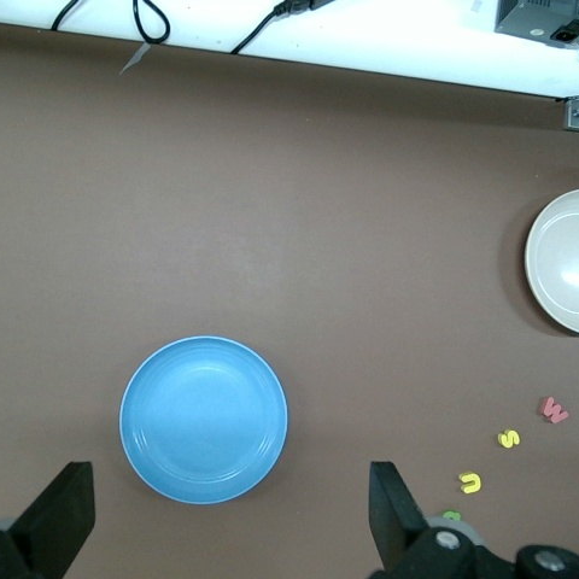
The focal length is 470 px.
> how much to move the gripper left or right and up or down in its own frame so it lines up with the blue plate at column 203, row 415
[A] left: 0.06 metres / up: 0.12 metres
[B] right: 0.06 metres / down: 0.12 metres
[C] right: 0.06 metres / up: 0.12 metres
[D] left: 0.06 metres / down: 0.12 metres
[D]
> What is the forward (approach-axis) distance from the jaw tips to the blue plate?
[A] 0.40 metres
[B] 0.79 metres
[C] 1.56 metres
[A]
